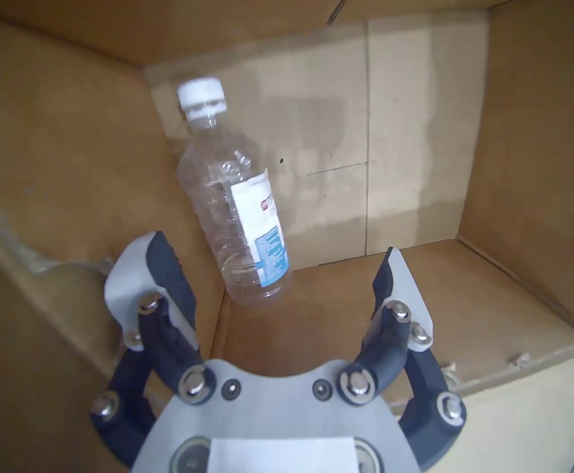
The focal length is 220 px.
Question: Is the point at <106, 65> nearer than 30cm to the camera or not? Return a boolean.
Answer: True

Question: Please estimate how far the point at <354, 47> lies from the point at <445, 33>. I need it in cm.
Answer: Estimated: 8.1cm.

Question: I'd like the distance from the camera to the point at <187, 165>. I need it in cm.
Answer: It's about 14.8cm away.

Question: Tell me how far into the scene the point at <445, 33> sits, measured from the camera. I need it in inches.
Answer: I'd estimate 6.2in.

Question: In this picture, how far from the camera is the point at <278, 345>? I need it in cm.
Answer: 18.2cm, roughly.

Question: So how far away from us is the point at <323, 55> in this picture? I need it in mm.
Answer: The camera is 164mm from the point at <323, 55>.

